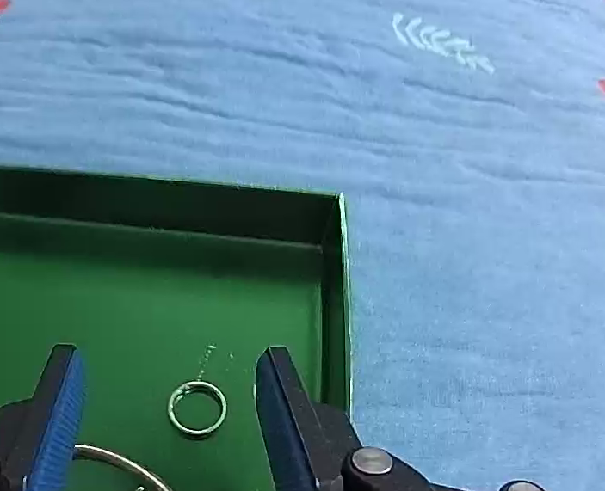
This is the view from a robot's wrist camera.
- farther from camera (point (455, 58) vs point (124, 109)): point (455, 58)
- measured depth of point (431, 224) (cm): 27
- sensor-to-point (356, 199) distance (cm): 27
